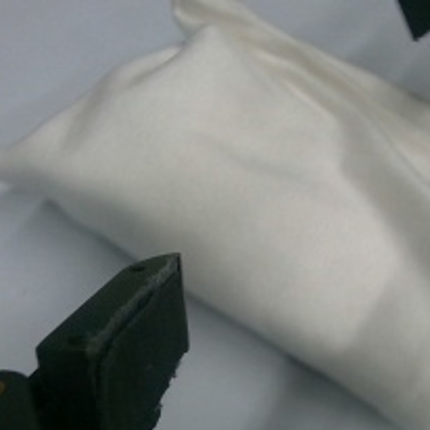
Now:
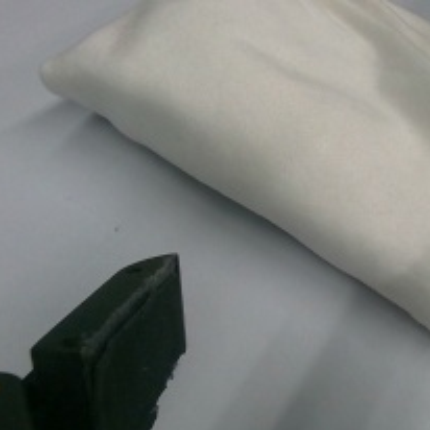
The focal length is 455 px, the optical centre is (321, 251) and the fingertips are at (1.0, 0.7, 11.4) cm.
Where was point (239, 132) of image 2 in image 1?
[193, 231]
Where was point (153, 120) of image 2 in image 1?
[105, 215]
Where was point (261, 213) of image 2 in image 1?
[221, 308]
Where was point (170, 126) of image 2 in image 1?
[123, 222]
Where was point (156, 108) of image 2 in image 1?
[108, 205]
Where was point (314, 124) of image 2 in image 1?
[271, 219]
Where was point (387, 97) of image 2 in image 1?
[349, 179]
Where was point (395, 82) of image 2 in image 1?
[356, 165]
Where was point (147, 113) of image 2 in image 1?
[99, 209]
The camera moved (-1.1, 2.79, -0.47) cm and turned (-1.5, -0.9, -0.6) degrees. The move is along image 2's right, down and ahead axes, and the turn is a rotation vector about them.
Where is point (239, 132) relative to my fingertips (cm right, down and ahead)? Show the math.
Same point in image 1: (193, 231)
Lens distortion: small
Corrected for the turn = (193, 231) rotated by (1.5, 0.9, 0.6) degrees = (201, 218)
Parallax in y = 218 − 132 = 86 px
Pixels from centre = 218 − 251 = -33 px
Depth = (focal length × move down − pixels from centre × move ahead) / parallax = (455 × 2.79 − (-33) × (-0.47)) / 86 = (1269.45 − 15.51) / 86 = 1253.94 / 86 = 14.6 cm
Right of the camera = (x − centre x) × depth / focal length = (239 − 321) × 14.6 / 455 = -2.6 cm
Down from the camera = (y − centre y) × depth / focal length = (132 − 251) × 14.6 / 455 = -3.8 cm
From the fingertips = (right, down, depth) − fingertips = (-2.6, -3.8, 14.6) − (1.0, 0.7, 11.4) = (-3.6, -4.5, 3.2) cm
Is that point where the fingertips would close? no
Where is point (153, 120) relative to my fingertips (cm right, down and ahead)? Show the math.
Same point in image 1: (105, 215)
Lens distortion: small
Corrected for the turn = (105, 215) rotated by (1.5, 0.9, 0.6) degrees = (114, 201)
Parallax in y = 201 − 120 = 81 px
Pixels from centre = 201 − 251 = -50 px
Depth = (focal length × move down − pixels from centre × move ahead) / parallax = (455 × 2.79 − (-50) × (-0.47)) / 81 = (1269.45 − 23.5) / 81 = 1245.95 / 81 = 15.4 cm
Right of the camera = (x − centre x) × depth / focal length = (153 − 321) × 15.4 / 455 = -5.7 cm
Down from the camera = (y − centre y) × depth / focal length = (120 − 251) × 15.4 / 455 = -4.4 cm
From the fingertips = (right, down, depth) − fingertips = (-5.7, -4.4, 15.4) − (1.0, 0.7, 11.4) = (-6.7, -5.1, 4.0) cm
Is that point where the fingertips would close? no
